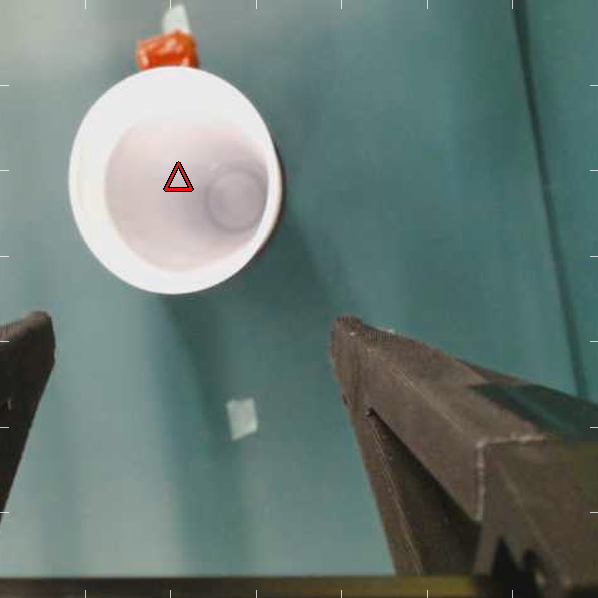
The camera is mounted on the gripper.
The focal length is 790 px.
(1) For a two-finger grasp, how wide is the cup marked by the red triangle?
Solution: 7.2 cm.
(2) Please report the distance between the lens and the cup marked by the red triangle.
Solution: 32.1 cm.
